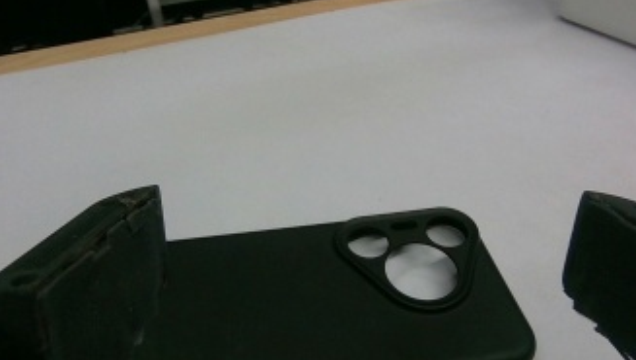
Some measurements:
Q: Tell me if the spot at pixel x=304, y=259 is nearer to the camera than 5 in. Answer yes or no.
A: No
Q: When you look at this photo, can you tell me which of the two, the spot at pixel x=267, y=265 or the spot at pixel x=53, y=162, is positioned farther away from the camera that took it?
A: The spot at pixel x=53, y=162
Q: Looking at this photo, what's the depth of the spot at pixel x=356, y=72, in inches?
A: ~12.8 in
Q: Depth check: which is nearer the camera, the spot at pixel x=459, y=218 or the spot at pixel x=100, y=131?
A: The spot at pixel x=459, y=218
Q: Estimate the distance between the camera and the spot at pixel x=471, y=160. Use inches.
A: ~9.5 in
